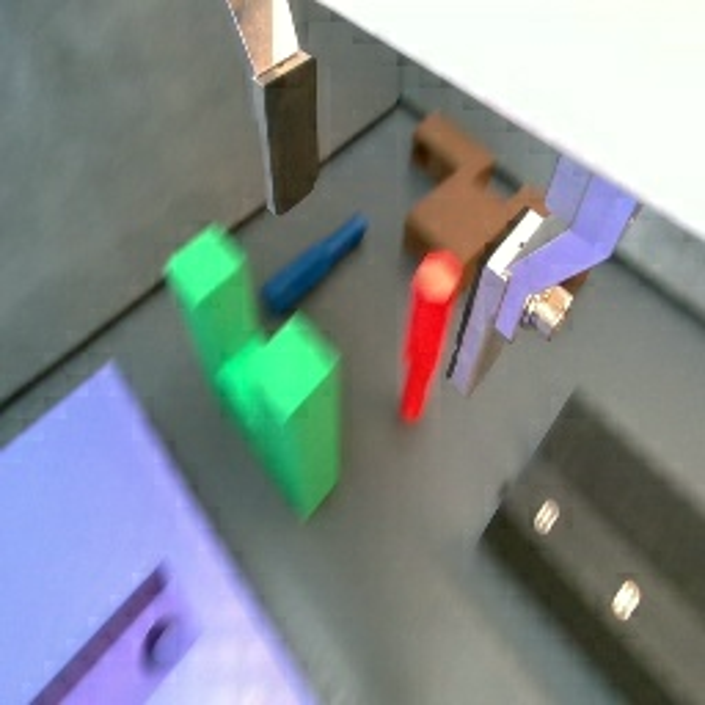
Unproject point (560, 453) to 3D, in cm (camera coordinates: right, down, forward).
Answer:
(13.7, 4.6, 27.2)

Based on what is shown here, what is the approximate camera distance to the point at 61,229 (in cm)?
31.0

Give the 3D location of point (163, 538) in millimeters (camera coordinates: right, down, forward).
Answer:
(-88, 67, 210)

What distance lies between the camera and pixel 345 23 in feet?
1.308

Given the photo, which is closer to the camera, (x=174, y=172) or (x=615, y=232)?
(x=615, y=232)

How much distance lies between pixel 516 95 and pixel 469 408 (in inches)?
9.83

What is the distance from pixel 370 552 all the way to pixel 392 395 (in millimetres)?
86

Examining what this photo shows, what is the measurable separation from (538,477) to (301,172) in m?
0.208

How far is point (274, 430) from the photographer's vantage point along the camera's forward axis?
216mm

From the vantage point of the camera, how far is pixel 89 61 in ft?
1.022

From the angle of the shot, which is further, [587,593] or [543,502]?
[543,502]

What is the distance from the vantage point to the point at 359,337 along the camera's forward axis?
33.2 centimetres

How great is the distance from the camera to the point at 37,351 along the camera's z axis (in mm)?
305

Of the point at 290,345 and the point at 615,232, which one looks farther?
the point at 290,345

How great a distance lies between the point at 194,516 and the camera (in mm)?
214

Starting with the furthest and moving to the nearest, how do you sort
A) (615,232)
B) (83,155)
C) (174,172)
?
(174,172) > (83,155) > (615,232)

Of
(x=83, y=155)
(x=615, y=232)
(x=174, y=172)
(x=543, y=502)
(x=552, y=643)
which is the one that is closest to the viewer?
(x=615, y=232)

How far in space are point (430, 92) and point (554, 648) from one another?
0.384 m

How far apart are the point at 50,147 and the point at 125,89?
62 mm

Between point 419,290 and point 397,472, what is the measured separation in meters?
0.102

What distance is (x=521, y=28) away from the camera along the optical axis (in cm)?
6.6

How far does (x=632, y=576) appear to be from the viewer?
0.809 feet

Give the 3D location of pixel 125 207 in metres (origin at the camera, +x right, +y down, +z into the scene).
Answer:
(-0.169, -0.086, 0.331)
